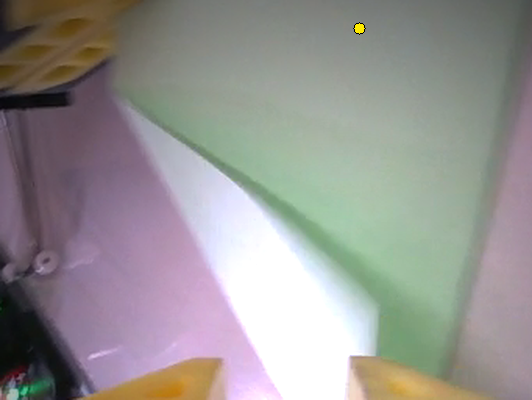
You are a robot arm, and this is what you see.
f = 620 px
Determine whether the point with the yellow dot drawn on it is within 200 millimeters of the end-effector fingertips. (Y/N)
Y
